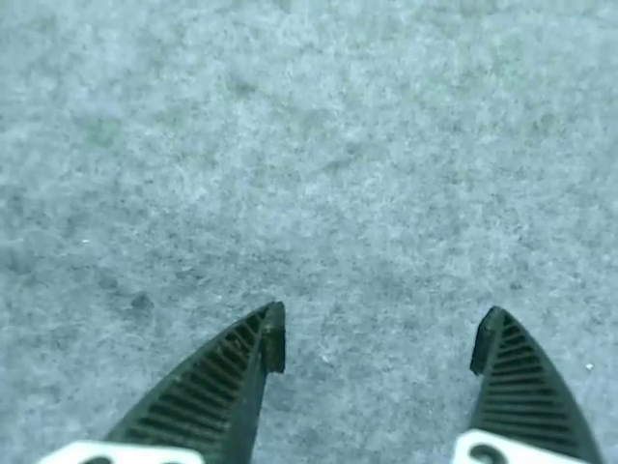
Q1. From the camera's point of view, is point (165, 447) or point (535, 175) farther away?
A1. point (535, 175)

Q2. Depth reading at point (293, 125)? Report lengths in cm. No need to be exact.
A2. 14cm

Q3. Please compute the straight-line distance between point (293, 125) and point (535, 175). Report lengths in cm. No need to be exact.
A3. 8cm

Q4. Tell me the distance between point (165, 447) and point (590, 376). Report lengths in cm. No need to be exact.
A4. 13cm

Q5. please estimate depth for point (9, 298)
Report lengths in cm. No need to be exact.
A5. 13cm

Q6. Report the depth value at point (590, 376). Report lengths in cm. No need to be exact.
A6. 14cm

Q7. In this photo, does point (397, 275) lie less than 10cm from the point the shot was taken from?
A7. no

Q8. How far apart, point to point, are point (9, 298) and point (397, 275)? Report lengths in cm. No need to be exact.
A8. 12cm

